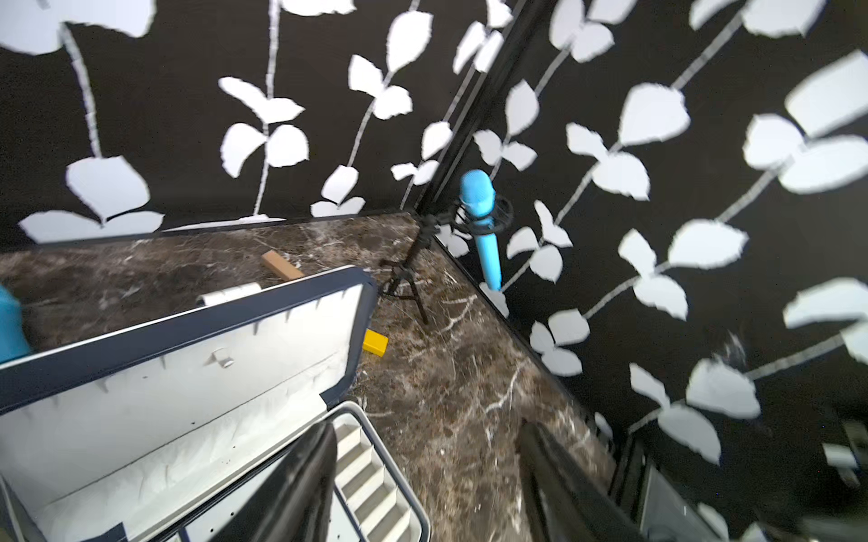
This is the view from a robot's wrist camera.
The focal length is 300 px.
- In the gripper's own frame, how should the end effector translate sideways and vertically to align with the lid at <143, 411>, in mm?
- Move 189 millimeters to the left and 86 millimeters down.
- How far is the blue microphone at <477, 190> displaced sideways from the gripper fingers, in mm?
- Just about 72 millimeters to the right.
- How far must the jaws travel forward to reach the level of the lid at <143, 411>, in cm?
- 7.6 centimeters in the pointing direction.
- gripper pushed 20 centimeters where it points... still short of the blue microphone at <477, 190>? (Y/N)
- Y
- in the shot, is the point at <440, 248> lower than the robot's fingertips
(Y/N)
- N.
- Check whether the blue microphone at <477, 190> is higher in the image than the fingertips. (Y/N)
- Y.
